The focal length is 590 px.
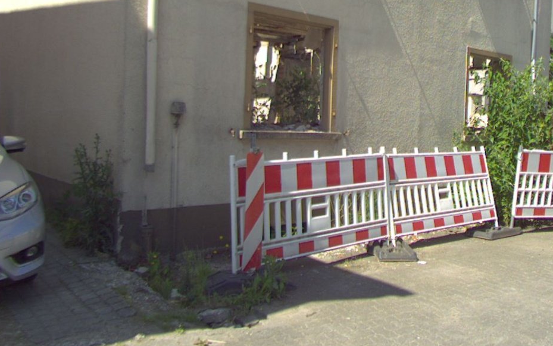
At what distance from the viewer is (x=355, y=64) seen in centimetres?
735

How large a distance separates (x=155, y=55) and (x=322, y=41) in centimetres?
250

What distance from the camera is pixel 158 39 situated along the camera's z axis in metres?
5.70

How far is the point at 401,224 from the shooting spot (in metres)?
6.71

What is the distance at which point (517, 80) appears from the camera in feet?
29.9

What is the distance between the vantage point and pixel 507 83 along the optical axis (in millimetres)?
9062

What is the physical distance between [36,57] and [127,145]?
3.19 m

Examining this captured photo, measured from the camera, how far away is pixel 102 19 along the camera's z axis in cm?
603

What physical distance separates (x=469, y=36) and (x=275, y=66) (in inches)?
139

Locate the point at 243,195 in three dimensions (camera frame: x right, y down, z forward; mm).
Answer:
(-282, 184, 5238)

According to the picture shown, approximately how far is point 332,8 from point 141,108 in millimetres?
2695

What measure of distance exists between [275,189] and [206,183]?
0.98m

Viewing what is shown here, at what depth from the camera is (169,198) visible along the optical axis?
233 inches

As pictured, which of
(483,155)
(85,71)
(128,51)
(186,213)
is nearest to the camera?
(128,51)

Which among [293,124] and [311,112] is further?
[293,124]

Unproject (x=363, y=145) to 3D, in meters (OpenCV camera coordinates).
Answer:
(1.13, -0.34, 7.54)

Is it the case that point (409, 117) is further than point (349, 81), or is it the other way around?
point (409, 117)

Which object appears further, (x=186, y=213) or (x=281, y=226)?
(x=281, y=226)

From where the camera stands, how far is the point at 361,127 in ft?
24.6

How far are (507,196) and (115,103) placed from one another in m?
5.53

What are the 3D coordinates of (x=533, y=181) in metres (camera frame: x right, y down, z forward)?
(3.90, 0.14, 8.65)

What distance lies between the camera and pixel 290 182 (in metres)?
5.62

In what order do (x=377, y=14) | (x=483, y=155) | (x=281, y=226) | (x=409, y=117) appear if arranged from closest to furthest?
1. (x=281, y=226)
2. (x=377, y=14)
3. (x=409, y=117)
4. (x=483, y=155)
